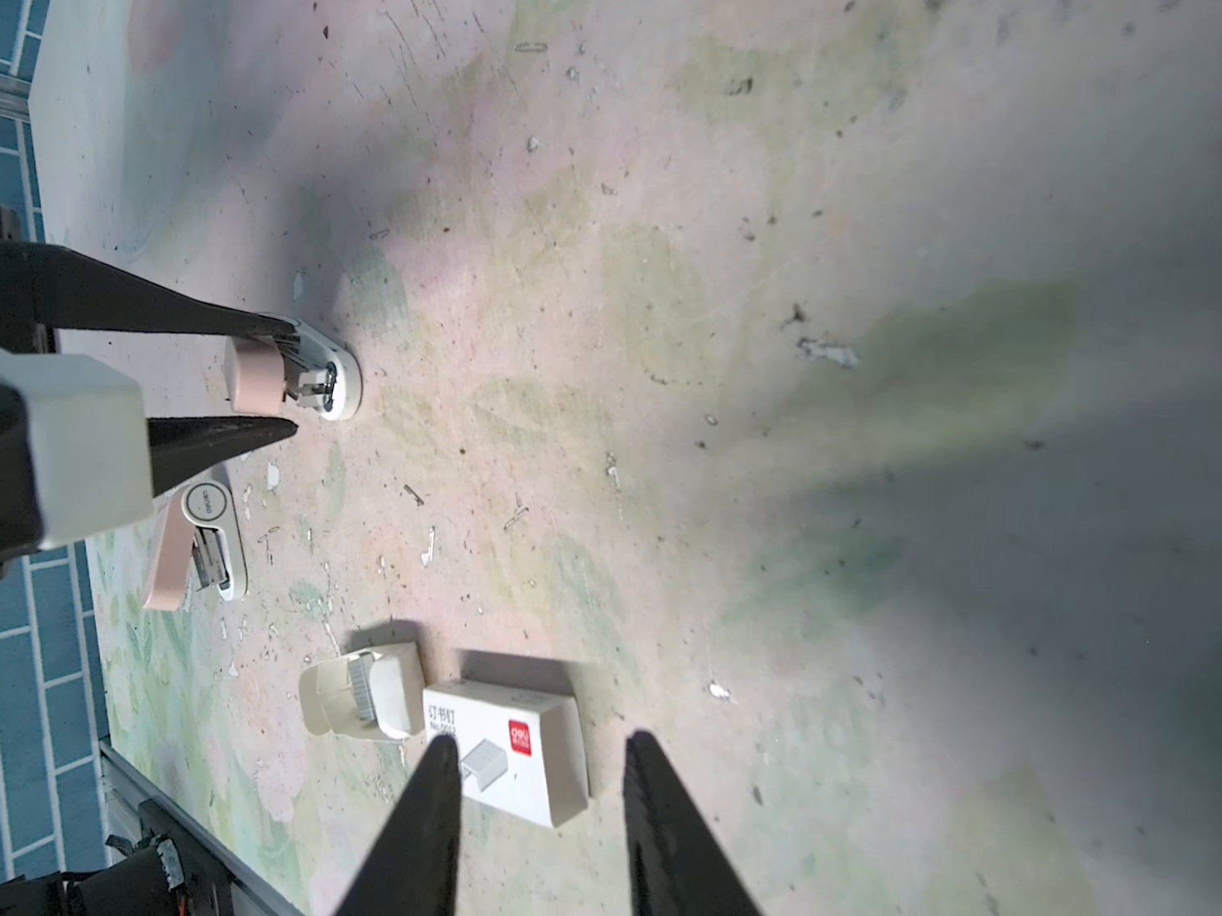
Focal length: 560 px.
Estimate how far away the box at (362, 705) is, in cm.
21.8
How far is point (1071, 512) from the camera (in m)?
0.092
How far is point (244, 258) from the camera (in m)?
0.295
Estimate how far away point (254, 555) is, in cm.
31.8
